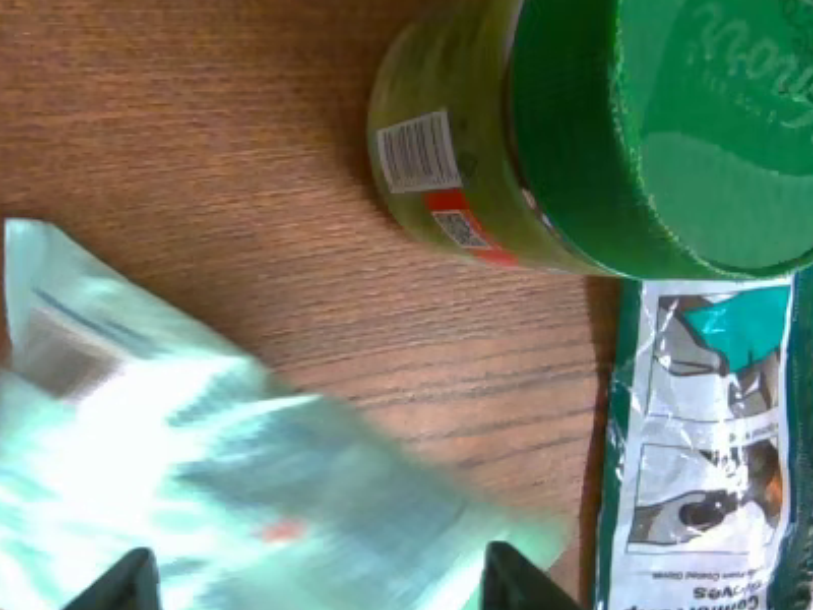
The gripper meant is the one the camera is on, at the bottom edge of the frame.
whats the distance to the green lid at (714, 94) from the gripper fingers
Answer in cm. 9.3 cm
